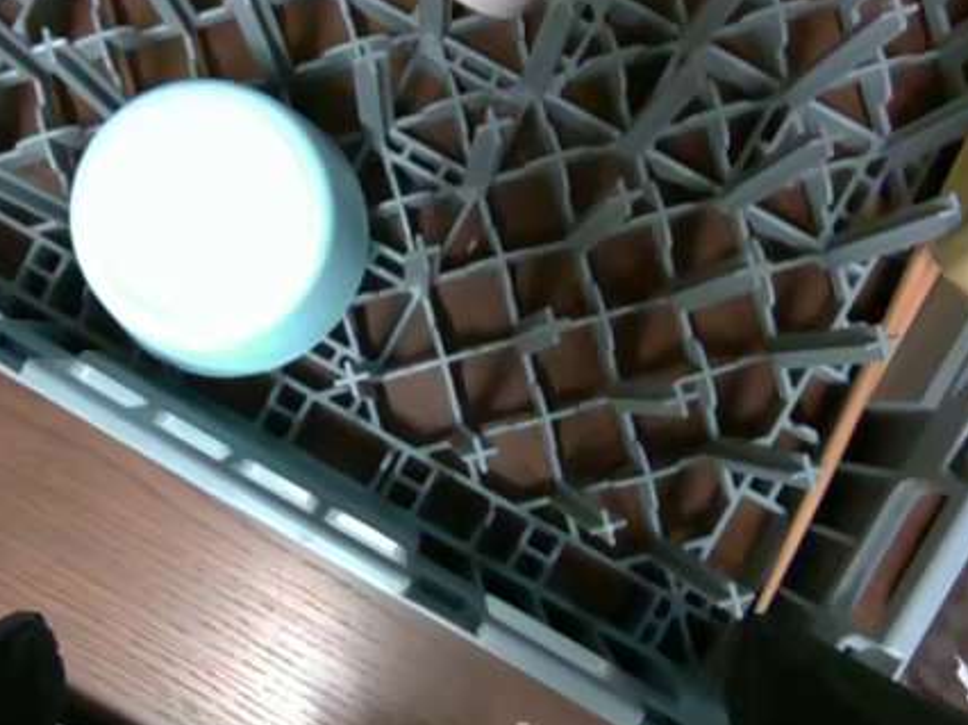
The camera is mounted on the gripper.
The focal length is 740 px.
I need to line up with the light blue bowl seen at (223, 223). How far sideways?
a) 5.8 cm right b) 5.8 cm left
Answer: b)
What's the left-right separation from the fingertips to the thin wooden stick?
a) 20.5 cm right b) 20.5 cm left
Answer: a)
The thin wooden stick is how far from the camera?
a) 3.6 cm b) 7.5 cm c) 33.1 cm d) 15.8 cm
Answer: c)
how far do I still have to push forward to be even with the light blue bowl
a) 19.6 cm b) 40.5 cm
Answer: a)
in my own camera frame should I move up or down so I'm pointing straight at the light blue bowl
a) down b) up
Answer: b)
